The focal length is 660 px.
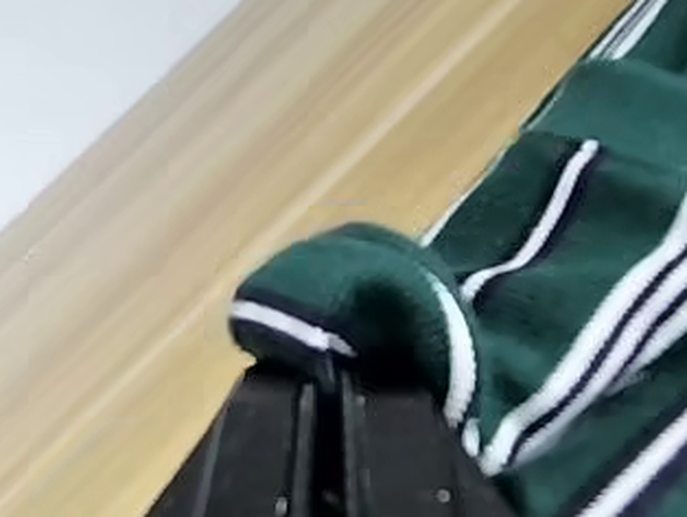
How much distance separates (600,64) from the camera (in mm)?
211

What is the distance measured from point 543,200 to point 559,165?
0.01m

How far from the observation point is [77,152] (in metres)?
0.51

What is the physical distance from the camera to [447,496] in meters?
0.06

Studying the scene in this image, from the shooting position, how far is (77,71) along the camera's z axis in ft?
1.60

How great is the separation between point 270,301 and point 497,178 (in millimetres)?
134

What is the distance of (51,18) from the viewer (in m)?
0.47

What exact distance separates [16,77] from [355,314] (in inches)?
18.76

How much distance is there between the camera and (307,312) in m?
0.08

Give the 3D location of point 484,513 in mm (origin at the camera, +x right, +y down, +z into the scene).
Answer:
(13, 24, 61)

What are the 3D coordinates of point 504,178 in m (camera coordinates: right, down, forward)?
(0.047, -0.023, 0.198)

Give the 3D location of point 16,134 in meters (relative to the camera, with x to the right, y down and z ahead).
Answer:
(-0.241, -0.091, 0.483)

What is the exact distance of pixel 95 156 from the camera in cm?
50.3

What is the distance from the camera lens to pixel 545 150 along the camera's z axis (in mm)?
194

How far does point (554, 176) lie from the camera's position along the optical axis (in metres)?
0.19
